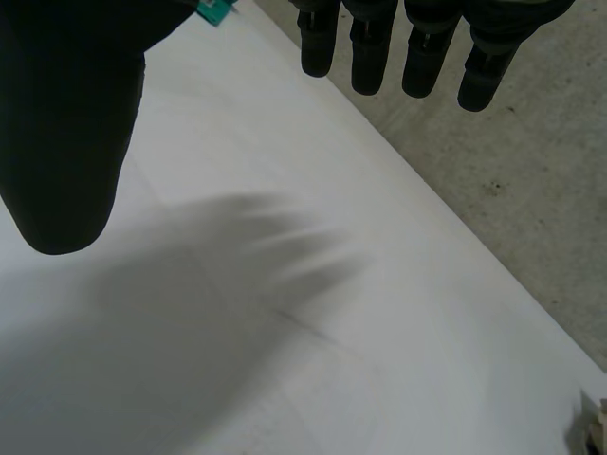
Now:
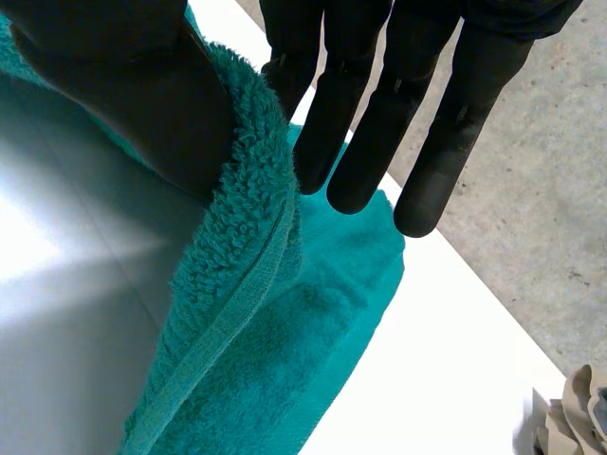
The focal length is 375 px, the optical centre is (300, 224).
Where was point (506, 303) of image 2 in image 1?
[546, 305]
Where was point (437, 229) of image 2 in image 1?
[471, 230]
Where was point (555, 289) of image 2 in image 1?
[599, 290]
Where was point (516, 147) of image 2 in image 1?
[552, 146]
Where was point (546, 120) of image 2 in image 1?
[584, 118]
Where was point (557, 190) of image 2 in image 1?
[597, 188]
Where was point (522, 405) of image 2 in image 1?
[570, 403]
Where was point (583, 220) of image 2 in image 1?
out of view
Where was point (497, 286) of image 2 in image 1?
[536, 288]
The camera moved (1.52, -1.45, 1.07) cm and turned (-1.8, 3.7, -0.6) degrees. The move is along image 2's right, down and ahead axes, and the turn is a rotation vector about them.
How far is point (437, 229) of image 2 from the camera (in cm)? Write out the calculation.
Same point in image 1: (471, 230)
Lens distortion: small
Without the rotation = (471, 230) rotated by (1.8, -3.7, 0.6) degrees = (443, 220)
Shift in y = 220 - 229 = -9 px, too small to triangulate
Depth: about 62.6 cm
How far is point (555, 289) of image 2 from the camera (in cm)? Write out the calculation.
Same point in image 1: (599, 290)
Lens distortion: small
Without the rotation = (599, 290) rotated by (1.8, -3.7, 0.6) degrees = (559, 278)
Shift in y = 278 - 289 = -11 px
Pixels from centre = 278 - 224 = 54 px
Depth = (focal length * move down - pixels from centre * move ahead) / shift = (375 * (-1.45) - 54 * 1.07) / (-11) = (-543.75 - 57.78) / (-11) = -601.53 / (-11) = 54.7 cm
